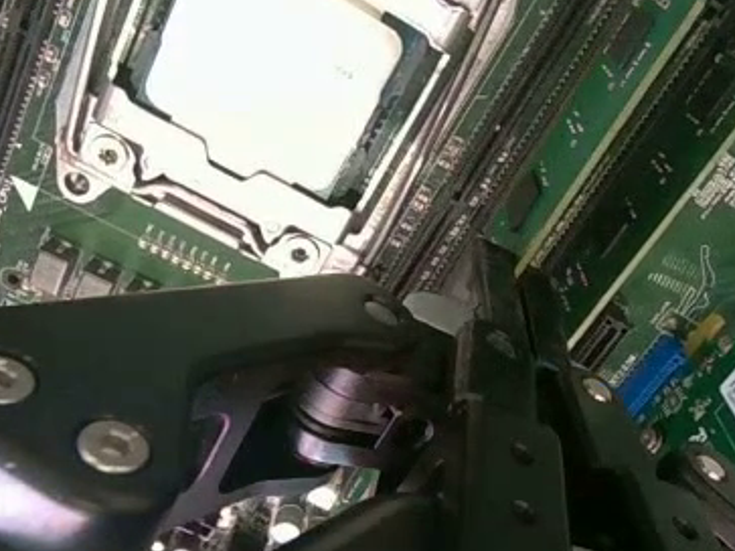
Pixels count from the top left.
Q: Point to the CPU socket, then give the depth in millimetres.
A: 274,45, 167 mm
Q: What distance separates point 162,466 from the camera? Reply in plain English.
A: Somewhere near 75 mm.
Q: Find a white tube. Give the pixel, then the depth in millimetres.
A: I don't see the white tube anywhere in the frame.
